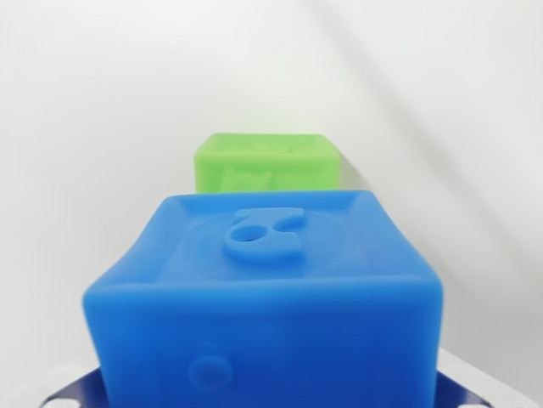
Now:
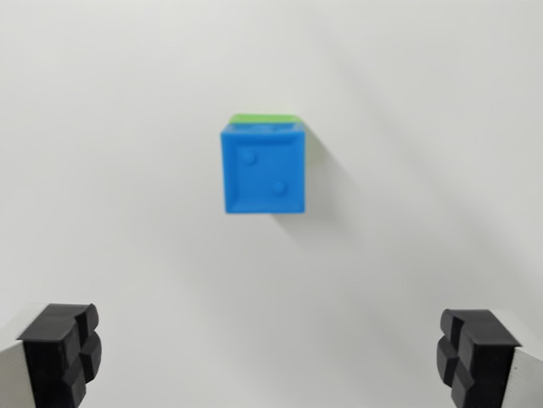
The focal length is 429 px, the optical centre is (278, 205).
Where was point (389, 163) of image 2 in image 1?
[486, 218]
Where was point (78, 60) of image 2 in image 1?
out of view
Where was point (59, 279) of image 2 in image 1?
out of view
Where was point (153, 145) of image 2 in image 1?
[68, 189]
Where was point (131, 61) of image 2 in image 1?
[20, 40]
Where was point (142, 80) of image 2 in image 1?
[41, 74]
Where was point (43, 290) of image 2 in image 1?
out of view
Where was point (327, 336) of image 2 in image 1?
out of view
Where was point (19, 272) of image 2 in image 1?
out of view
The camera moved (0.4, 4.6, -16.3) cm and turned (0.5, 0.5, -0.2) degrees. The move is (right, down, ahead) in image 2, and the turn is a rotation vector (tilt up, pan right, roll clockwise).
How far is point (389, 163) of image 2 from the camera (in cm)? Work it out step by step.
Match in image 1: (486, 218)
Lens distortion: small
With the camera's turn undone = (486, 218) rotated by (-0.5, -0.5, 0.2) degrees = (481, 222)
Disparity in x = 481 - 389 = 92 px
Pixels from centre = 481 - 278 = 203 px
Depth = (focal length · move right - pixels from centre · move ahead) / disparity = (429 · 0.4 - 203 · (-16.3)) / 92 = (171.6 - (-3308.9)) / 92 = 3480.5 / 92 = 37.8 cm
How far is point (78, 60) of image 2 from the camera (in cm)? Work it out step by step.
Match in image 1: out of view, so can't triangulate
Depth by eye ≈ 35.4 cm
